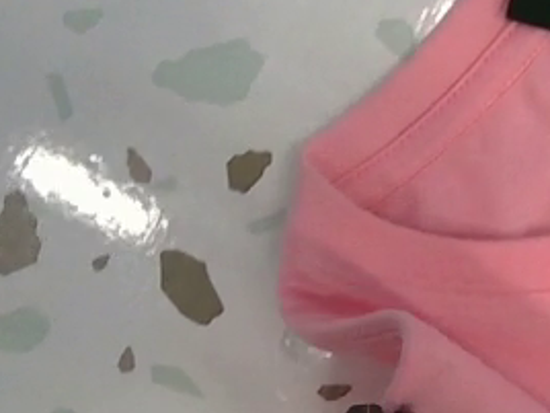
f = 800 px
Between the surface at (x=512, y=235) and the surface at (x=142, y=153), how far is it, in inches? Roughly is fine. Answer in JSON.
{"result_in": 4}
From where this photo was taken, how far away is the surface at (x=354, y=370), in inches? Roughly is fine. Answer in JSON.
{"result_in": 8}
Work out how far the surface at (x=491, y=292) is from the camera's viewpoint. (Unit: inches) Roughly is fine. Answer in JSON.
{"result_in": 8}
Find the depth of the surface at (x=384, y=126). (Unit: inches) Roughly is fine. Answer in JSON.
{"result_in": 8}
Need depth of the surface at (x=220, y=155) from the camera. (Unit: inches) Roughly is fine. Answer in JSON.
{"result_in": 8}
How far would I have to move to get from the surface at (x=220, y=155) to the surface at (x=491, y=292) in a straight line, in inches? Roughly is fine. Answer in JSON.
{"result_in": 3}
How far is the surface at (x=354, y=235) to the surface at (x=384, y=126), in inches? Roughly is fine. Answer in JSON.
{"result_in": 1}
